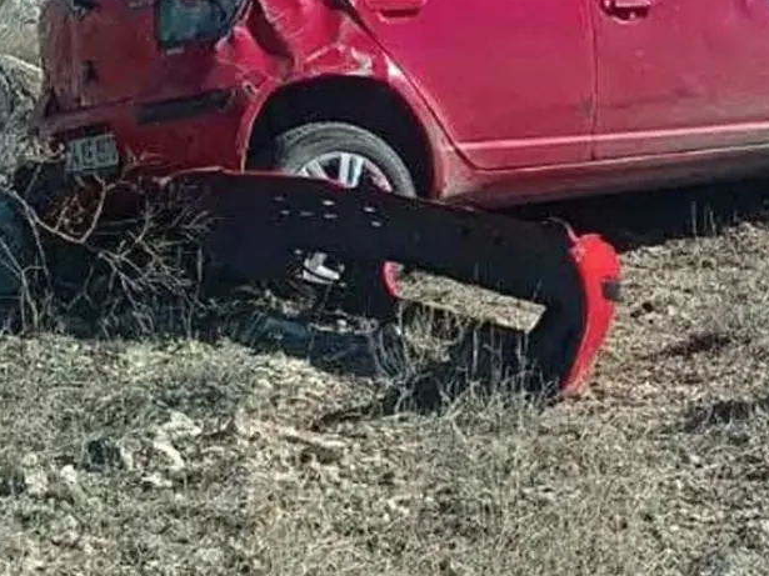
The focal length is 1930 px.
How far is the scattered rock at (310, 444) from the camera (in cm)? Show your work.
Edge pixels: (277, 436), (345, 454)
True size ≈ 19.0 cm
Size in the image = √((345 − 277)² + (454 − 436)²) = 70 px
Depth = focal length × true size / size in the image = 1930 × 19.0 / 70 = 523.9 cm
